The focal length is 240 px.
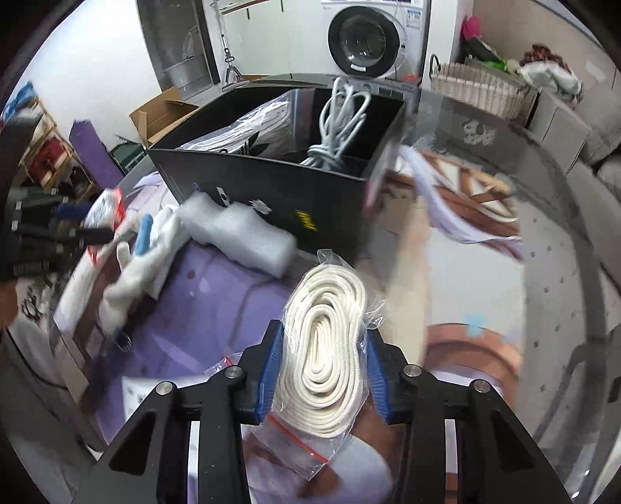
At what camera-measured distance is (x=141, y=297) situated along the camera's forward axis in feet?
0.49

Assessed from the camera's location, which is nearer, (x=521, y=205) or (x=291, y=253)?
(x=291, y=253)

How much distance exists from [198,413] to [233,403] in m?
0.01

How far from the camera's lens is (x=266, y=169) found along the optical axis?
0.11m

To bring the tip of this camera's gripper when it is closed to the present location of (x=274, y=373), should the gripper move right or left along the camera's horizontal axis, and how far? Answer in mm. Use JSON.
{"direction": "left", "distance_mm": 20}

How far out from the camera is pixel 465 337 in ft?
0.42

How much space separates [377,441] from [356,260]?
113mm

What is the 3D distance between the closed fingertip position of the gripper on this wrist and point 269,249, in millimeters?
57

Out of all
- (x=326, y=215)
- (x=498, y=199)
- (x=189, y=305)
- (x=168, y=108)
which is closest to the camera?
(x=326, y=215)

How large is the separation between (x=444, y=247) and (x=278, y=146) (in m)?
0.16

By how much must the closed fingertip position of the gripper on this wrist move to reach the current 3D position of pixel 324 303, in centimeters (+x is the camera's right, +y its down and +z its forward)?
(0.0, -1.7, 0.2)

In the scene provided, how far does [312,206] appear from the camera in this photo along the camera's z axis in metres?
0.12

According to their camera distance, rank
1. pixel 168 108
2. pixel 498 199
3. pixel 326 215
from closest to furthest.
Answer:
pixel 326 215
pixel 498 199
pixel 168 108

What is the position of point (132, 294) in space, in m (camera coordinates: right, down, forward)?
(-0.137, 0.018, 0.132)

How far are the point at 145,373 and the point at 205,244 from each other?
0.364 feet

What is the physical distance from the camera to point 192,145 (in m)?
0.14

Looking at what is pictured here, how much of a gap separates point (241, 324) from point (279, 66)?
2.05 metres

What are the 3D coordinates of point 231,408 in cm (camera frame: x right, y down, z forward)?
(-2.8, 4.3, 6.0)

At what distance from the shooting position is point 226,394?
6.5cm

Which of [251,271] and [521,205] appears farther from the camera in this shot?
[521,205]

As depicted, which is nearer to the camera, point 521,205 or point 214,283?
point 214,283

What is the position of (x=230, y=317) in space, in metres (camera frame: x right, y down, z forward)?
(-0.058, 0.031, 0.143)

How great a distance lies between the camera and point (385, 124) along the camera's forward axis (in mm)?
167

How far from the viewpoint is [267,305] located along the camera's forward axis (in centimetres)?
14.6

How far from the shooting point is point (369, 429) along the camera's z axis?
107mm

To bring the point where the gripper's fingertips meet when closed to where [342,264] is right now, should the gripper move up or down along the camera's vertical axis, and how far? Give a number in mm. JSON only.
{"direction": "up", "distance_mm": 39}

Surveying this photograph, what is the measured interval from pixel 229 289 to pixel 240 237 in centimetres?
4.1
